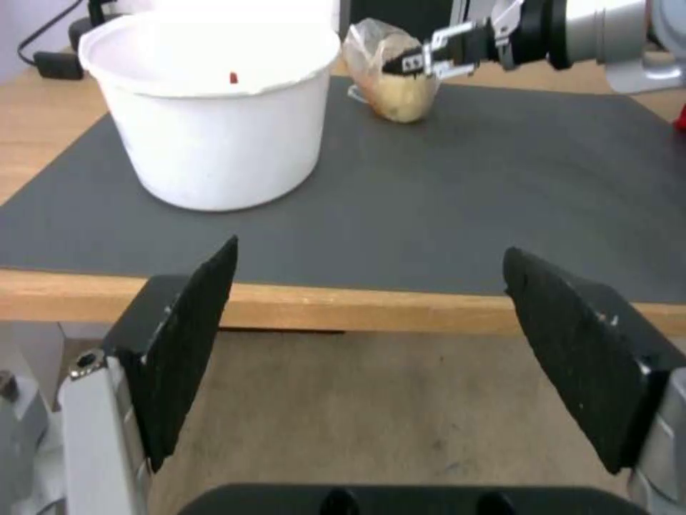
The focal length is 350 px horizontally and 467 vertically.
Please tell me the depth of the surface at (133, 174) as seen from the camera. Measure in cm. 34.7 centimetres.
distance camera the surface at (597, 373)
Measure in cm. 8.5 centimetres.
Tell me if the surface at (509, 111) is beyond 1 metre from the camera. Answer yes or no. No.
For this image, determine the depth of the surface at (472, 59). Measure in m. 0.365 metres.
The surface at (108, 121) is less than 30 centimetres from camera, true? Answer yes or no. No.
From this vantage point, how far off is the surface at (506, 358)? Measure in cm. 122.3 centimetres.
